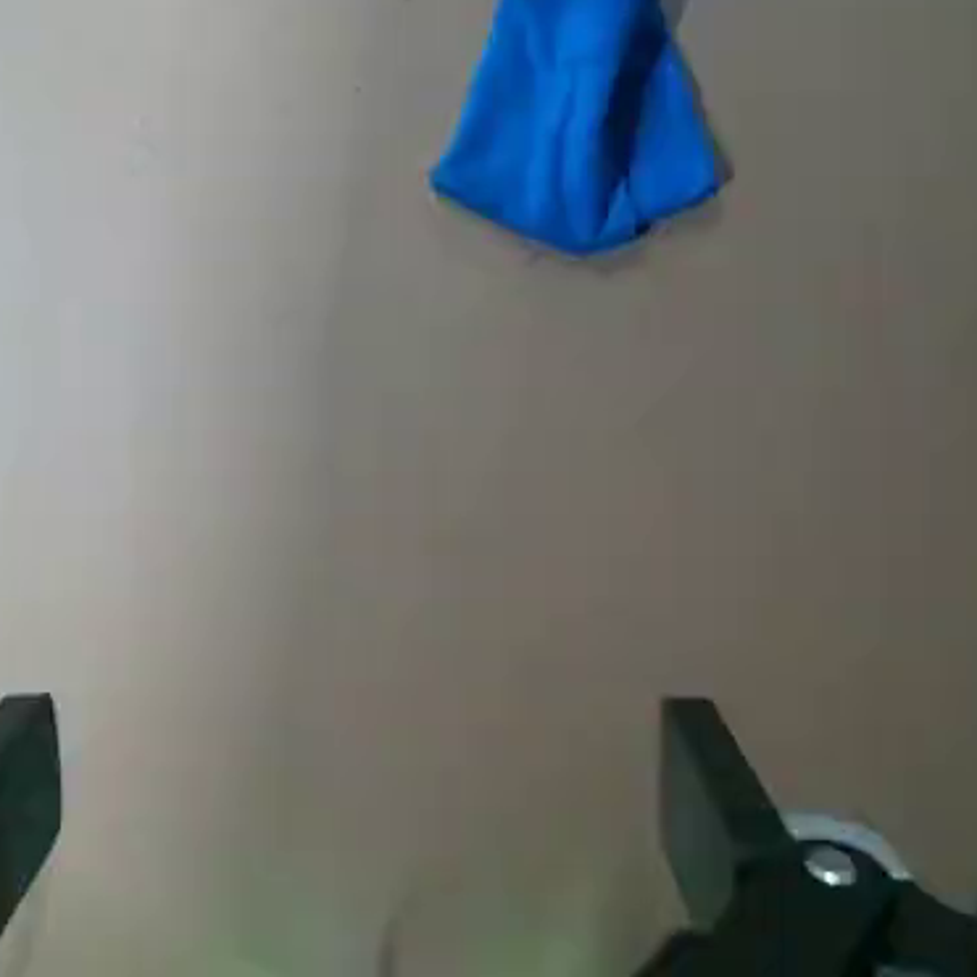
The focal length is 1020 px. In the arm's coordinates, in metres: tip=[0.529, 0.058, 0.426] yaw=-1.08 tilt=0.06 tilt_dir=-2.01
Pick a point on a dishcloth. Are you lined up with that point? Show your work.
Dishcloth: at (583, 106)
Spot straight below the gripper: (381, 324)
Gap right in the picture ≈ 0.109 m
Gap up in the picture ≈ 0.116 m
Picture right, in the arm's axes = (cos(yaw), sin(yaw)) = (cos(-1.08), sin(-1.08)) = (0.471, -0.882)
Picture up, in the arm's axes = (-sin(yaw), cos(yaw)) = (0.882, 0.471)
Move = gap right × picture right + gap up × picture up = 0.109 × (0.471, -0.882) + 0.116 × (0.882, 0.471) = (0.154, -0.042) m
Goal = tip + move = (0.529, 0.058) + (0.154, -0.042) = (0.683, 0.016) m
Length of the move = √(0.154² + (-0.042)²) = 0.160 m
Lined up (within 0.02 m)? 0.160 ≥ 0.02, so no
